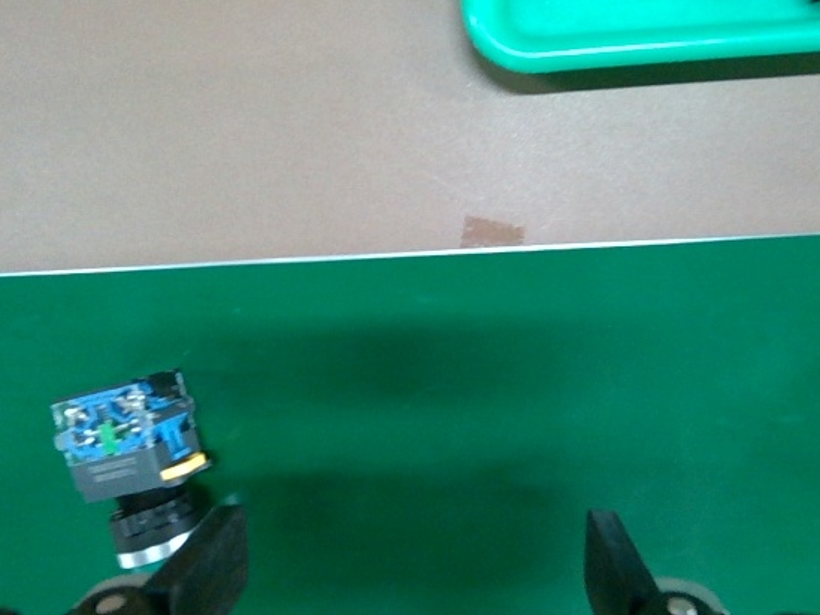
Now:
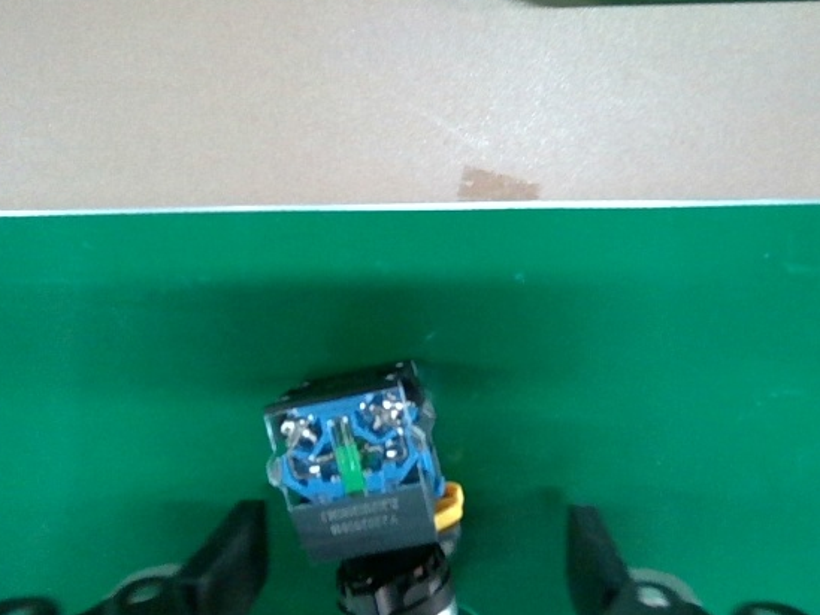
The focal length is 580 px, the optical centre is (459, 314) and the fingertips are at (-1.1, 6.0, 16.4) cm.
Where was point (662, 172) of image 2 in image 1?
[621, 215]
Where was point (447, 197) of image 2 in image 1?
[454, 241]
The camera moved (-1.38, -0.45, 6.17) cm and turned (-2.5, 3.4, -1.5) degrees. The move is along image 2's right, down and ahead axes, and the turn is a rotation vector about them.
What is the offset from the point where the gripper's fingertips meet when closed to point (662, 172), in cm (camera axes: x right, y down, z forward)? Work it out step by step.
Same point in image 1: (621, 215)
Lens distortion: small
Corrected for the turn = (621, 215) rotated by (2.5, -3.4, 1.5) degrees = (588, 194)
Disparity in x = 588 − 662 = -74 px
Pixels from centre = 588 − 459 = 129 px
Depth = (focal length × move right − pixels from centre × move ahead) / disparity = (580 × (-1.38) − 129 × 6.17) / (-74) = (-800.4 − 795.93) / (-74) = -1596.33 / (-74) = 21.6 cm
Right of the camera = (x − centre x) × depth / focal length = (662 − 459) × 21.6 / 580 = 7.6 cm
Down from the camera = (y − centre y) × depth / focal length = (172 − 314) × 21.6 / 580 = -5.3 cm
Offset = (right, down, depth) − fingertips = (7.6, -5.3, 21.6) − (-1.1, 6.0, 16.4) = (8.7, -11.3, 5.2) cm
Would the fingertips close on that exact spot? no
